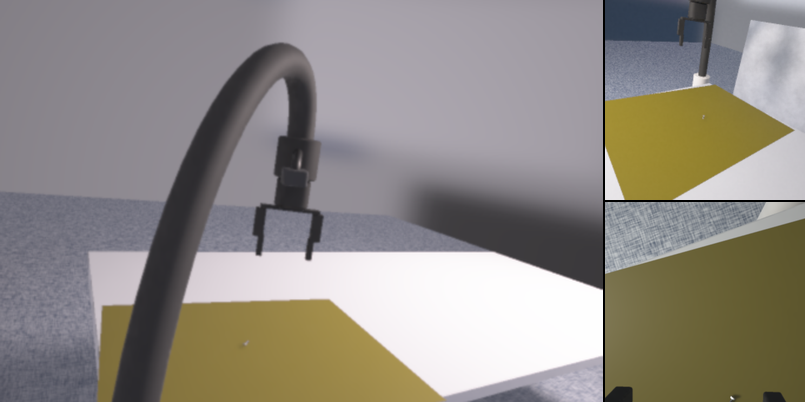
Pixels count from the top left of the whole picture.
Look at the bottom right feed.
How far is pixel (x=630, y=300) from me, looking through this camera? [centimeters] 35.1 cm
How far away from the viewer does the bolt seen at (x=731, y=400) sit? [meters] 0.343 m
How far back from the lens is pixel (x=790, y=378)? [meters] 0.340 m
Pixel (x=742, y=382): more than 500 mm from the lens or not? no
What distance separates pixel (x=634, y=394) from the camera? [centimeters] 35.8 cm
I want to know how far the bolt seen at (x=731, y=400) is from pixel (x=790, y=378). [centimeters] 9.5 cm
